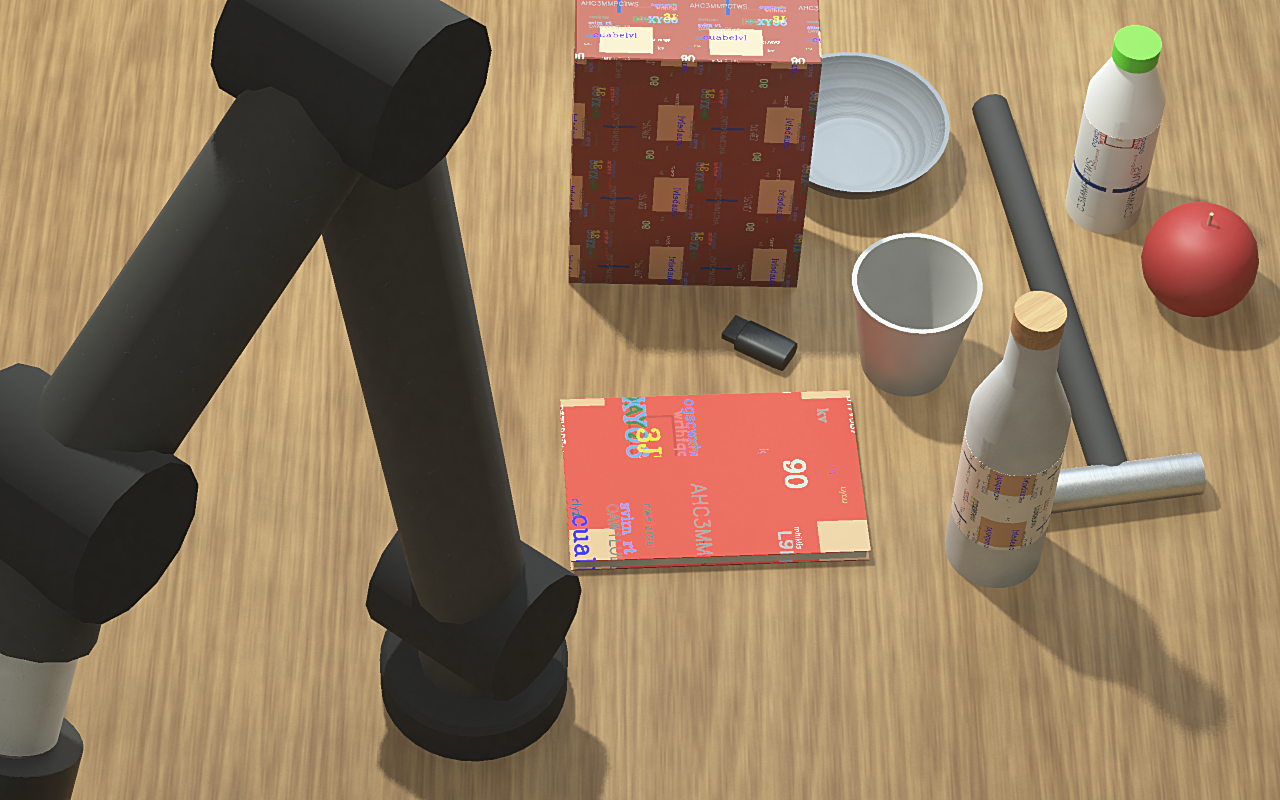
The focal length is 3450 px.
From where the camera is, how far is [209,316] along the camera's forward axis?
152.3cm

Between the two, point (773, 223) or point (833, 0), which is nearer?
point (773, 223)

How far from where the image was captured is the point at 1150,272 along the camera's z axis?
2229 millimetres

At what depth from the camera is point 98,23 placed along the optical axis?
2385 mm

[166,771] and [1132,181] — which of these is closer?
[166,771]

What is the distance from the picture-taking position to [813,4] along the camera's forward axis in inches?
83.59

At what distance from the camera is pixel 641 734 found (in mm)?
2043

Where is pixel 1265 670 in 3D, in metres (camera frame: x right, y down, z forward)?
(0.379, 0.164, 2.088)

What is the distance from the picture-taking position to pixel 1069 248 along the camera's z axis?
2290mm

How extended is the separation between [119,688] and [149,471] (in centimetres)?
55.1

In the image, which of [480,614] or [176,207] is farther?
[480,614]

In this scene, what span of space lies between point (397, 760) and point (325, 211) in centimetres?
57.8

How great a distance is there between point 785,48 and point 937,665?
0.39m

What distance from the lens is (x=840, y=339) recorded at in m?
2.23

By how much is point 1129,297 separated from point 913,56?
25.1 cm

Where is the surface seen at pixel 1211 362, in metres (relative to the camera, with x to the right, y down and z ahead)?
(0.370, -0.024, 2.235)

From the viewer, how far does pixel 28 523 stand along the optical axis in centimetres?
152.3
